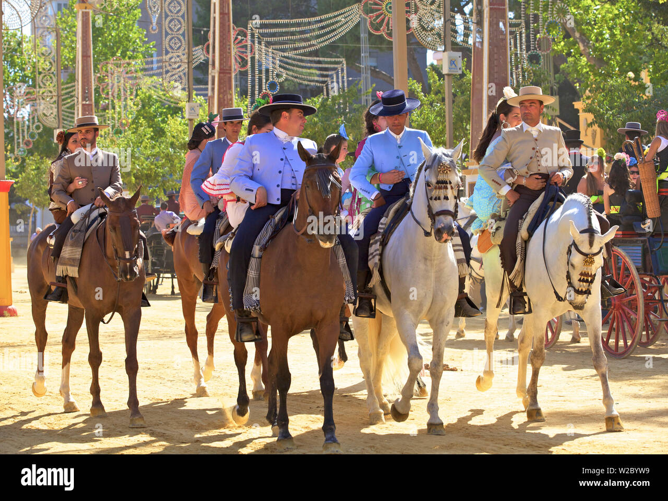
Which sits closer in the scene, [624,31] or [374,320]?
[374,320]

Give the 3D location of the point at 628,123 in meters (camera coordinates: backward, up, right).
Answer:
(-26.47, 1.94, 4.50)

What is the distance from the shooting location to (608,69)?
56743 mm

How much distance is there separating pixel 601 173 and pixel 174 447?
17.5 metres

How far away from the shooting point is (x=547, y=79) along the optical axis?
208ft

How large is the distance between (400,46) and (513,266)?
12618 millimetres

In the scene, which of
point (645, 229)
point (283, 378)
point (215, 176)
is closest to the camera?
point (283, 378)

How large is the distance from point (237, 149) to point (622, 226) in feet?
32.7

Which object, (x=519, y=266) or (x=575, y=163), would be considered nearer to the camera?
(x=519, y=266)

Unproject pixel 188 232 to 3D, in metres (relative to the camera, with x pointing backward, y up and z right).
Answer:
(-22.00, 0.22, -1.84)

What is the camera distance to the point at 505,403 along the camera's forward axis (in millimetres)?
19014

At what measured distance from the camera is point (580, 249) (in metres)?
15.6

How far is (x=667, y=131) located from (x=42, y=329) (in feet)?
34.5

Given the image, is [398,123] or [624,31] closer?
[398,123]

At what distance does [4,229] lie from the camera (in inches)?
1489

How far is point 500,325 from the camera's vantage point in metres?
35.1

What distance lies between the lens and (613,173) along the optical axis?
88.1 ft

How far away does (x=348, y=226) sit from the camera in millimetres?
20797

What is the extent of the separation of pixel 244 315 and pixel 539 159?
443 centimetres

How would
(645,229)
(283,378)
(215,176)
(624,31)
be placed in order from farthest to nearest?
(624,31) > (645,229) > (215,176) > (283,378)

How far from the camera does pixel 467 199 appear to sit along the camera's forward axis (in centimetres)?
2992

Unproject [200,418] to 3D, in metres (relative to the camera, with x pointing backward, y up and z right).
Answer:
(-17.61, -1.71, -1.36)
